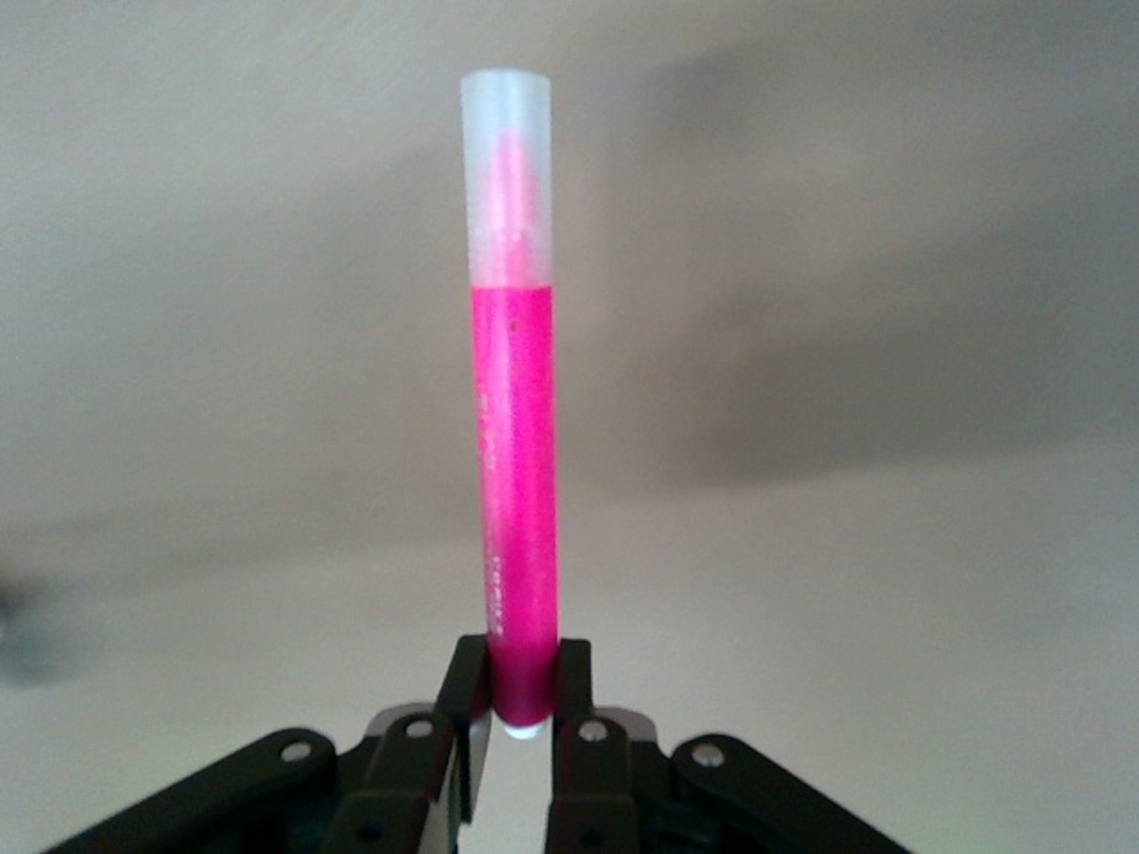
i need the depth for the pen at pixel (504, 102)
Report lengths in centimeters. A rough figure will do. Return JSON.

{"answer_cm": 11}

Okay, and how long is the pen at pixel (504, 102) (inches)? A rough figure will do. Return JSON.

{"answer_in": 5}

